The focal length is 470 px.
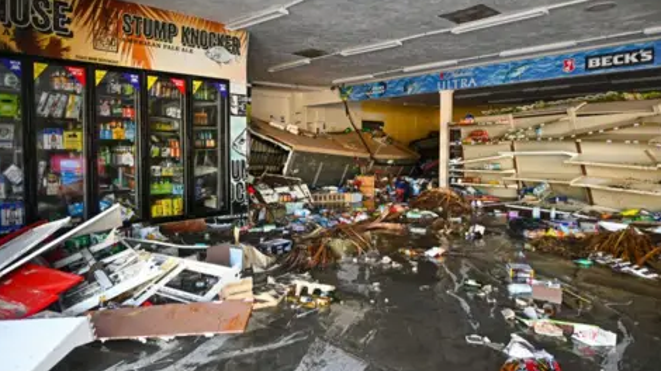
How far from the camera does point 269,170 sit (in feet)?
36.1

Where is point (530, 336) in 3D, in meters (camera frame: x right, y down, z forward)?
(1.49, 1.13, 3.56)

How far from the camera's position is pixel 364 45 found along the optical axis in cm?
894

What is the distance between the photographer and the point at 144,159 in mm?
6529

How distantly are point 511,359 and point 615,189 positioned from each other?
646cm

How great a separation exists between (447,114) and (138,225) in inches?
307

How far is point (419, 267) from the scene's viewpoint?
5455 mm

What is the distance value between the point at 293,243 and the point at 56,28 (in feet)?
13.2

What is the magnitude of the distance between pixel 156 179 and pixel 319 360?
474 centimetres

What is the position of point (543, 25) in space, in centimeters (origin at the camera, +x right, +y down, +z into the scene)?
(329, -247, 750)

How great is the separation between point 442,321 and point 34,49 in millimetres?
5506

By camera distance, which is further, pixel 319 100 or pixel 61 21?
pixel 319 100

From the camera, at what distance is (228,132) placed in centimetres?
754

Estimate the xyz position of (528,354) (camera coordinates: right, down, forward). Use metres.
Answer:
(1.30, 1.12, 3.15)

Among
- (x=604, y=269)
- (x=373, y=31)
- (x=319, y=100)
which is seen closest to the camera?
(x=604, y=269)

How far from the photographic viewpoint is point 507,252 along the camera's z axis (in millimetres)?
6374

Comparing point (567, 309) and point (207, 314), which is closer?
point (207, 314)

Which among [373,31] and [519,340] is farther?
[373,31]

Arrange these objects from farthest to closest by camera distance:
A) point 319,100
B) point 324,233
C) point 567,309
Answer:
point 319,100
point 324,233
point 567,309

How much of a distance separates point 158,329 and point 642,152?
8.24m

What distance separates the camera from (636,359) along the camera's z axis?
3232mm

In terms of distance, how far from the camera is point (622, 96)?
870 centimetres

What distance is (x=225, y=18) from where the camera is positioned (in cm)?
717
